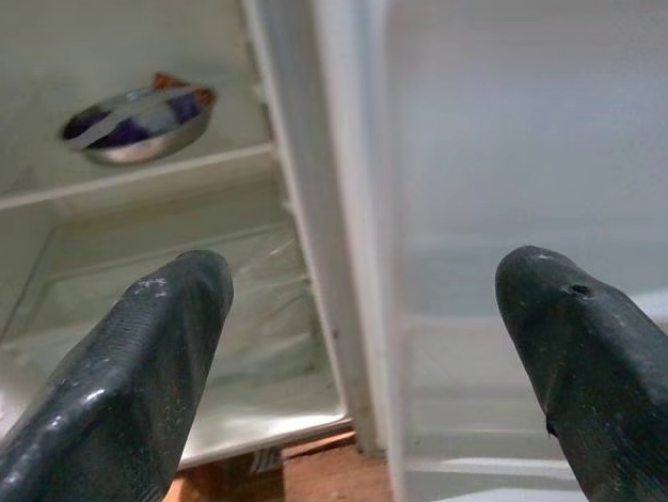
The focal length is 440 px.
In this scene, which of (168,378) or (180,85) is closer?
(168,378)

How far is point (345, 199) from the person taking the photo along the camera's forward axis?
225 millimetres

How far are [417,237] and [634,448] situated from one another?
0.259 m

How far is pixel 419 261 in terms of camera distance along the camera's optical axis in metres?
0.311

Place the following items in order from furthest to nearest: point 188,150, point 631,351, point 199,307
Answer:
point 188,150
point 199,307
point 631,351

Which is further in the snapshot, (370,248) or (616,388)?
(370,248)

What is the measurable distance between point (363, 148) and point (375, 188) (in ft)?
0.083

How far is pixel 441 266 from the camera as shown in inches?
12.06

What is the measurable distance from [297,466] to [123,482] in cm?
66.1

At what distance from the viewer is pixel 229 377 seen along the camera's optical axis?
67.7cm

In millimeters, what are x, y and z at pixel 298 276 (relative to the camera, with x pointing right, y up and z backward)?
(-46, -32, -550)

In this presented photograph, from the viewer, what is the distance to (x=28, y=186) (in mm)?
431

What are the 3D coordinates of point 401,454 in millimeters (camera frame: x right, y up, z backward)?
(68, -203, -429)

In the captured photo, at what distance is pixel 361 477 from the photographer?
62.9cm

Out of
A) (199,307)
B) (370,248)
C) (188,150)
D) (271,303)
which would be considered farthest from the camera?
(271,303)

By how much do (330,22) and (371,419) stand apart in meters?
0.483

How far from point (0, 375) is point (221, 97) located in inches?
16.61

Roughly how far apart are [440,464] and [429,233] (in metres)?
0.257

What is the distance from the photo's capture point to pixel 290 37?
244 mm

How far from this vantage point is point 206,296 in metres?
0.085

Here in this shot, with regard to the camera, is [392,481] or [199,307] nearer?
[199,307]

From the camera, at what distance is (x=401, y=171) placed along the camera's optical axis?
0.279 metres

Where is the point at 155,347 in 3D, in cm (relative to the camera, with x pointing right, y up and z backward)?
(-2.6, -1.4, -6.4)
